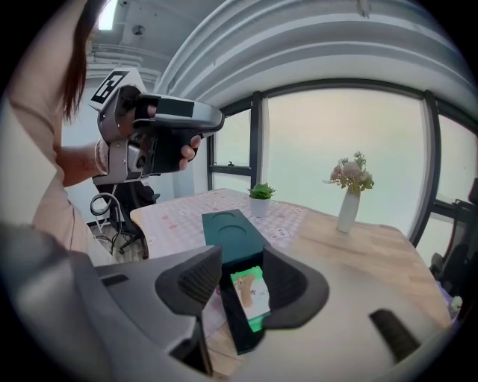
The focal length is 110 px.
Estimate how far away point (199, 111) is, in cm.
10.5
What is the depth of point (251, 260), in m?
0.233
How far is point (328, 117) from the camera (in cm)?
72.6
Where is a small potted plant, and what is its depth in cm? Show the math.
Position in the image: (259, 195)
Opposite edges: (250, 201), (270, 199)
Apparent size = √((270 − 250)² + (201 − 199)²) = 20 px
True size ≈ 9.4 cm
Depth = focal length × true size / apparent size = 110 × 9.4 / 20 = 51.7 cm
